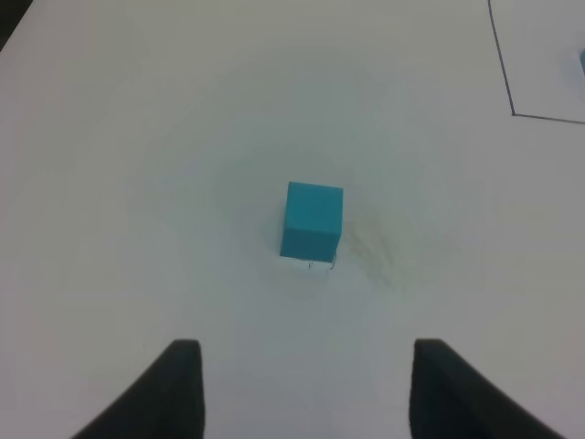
distant one of the blue cube at (312, 221), pixel (204, 188) ... pixel (204, 188)
distant one of pixel (246, 387), pixel (511, 112) ... pixel (511, 112)
distant one of pixel (125, 40), pixel (404, 313) ... pixel (125, 40)
distant one of pixel (221, 123), pixel (210, 314) ... pixel (221, 123)
pixel (204, 188) / the blue cube at (312, 221) distance ... 10.8 centimetres
